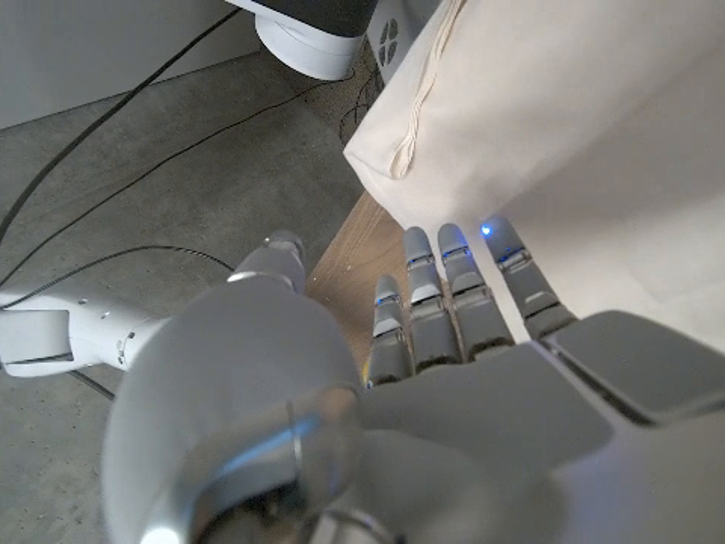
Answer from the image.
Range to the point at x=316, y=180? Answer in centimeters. ~109.8 cm
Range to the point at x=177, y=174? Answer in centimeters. ~92.8 cm
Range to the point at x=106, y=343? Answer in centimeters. ~37.8 cm
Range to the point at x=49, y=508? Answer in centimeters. ~57.0 cm
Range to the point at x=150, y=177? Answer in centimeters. ~89.6 cm
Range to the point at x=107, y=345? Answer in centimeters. ~37.7 cm
